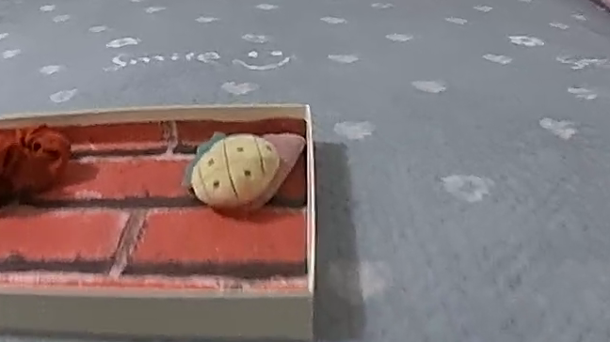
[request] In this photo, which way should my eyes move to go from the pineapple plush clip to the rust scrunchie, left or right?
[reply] Left.
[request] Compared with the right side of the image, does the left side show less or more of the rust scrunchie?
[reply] More.
